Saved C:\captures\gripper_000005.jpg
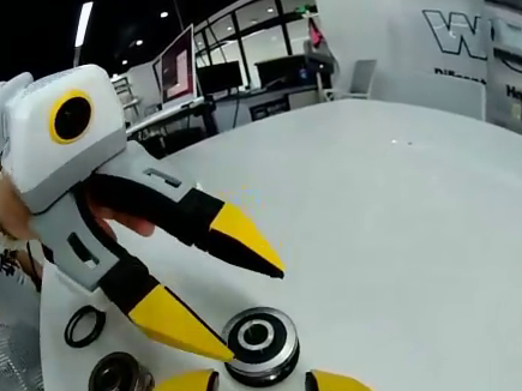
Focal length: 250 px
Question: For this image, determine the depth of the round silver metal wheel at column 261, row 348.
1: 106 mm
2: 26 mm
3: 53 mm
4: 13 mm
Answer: 1

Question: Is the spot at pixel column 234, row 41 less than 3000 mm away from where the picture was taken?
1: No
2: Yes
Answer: 1

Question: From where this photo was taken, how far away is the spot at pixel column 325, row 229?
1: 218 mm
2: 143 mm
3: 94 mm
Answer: 1

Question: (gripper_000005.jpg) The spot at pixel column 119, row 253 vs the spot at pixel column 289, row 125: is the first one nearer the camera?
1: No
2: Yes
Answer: 2

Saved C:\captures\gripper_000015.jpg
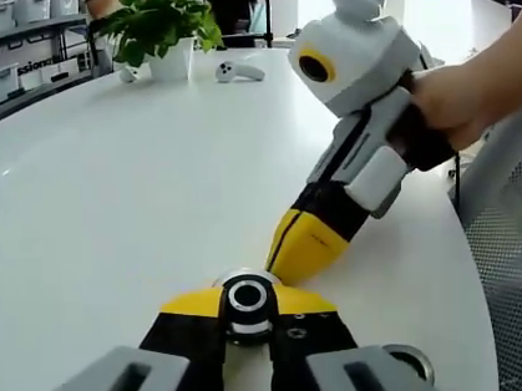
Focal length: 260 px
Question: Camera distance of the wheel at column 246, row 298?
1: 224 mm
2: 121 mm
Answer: 2

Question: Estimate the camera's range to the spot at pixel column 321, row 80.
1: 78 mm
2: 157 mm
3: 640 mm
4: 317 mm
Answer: 2

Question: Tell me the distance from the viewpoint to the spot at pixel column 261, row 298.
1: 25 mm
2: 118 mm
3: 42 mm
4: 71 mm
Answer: 2

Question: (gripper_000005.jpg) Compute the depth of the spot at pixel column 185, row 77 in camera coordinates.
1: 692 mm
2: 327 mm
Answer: 1

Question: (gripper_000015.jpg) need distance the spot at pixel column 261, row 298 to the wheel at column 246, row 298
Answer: 9 mm

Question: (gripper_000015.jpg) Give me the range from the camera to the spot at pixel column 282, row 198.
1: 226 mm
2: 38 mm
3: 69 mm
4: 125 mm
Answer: 1

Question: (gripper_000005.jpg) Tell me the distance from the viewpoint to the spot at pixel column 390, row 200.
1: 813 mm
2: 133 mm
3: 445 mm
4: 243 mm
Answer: 4

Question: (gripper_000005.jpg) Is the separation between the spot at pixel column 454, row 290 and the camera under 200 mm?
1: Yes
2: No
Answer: 1

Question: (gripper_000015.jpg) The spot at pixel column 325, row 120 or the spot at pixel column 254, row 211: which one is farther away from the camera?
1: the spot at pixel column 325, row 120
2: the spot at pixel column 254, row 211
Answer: 1

